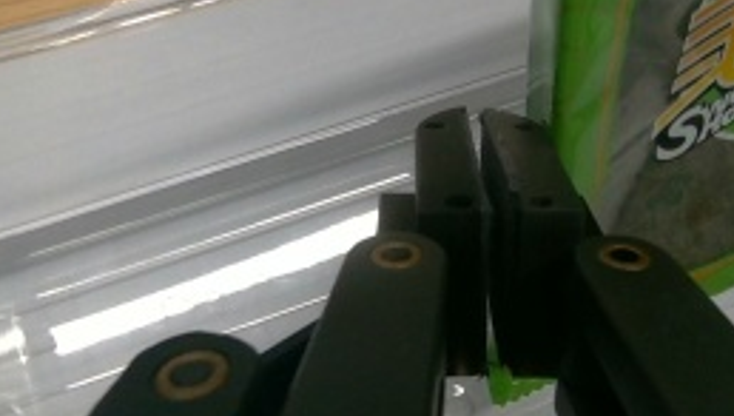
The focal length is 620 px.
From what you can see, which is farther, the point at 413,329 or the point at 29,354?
the point at 29,354

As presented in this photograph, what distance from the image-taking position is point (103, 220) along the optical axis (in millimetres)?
162

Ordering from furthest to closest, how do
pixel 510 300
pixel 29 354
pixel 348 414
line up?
pixel 29 354
pixel 510 300
pixel 348 414

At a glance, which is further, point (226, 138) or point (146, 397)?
point (226, 138)

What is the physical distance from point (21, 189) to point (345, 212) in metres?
0.08

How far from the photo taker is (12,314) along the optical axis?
0.16 metres

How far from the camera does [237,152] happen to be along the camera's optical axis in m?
0.16

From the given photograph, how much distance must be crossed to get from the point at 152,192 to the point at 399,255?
0.337 feet

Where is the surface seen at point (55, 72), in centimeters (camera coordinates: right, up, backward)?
(-8.2, 3.6, -17.1)

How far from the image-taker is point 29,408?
6.10 inches

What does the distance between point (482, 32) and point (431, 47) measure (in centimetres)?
1.5

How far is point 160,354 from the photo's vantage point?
66mm

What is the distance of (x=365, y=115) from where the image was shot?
0.16m

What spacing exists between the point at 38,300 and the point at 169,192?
0.04 metres

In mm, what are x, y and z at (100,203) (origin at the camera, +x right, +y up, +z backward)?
(-66, 1, -163)

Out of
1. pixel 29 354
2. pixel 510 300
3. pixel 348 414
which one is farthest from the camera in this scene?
pixel 29 354

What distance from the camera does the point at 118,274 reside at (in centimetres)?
16.0

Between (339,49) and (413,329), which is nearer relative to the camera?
(413,329)

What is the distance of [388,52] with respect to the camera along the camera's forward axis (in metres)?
0.17

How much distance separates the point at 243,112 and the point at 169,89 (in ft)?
0.07

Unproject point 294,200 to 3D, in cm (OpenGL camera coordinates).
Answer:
(-1.8, 0.2, -16.1)

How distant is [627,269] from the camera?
7.3 centimetres

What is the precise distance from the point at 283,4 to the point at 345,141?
44 mm
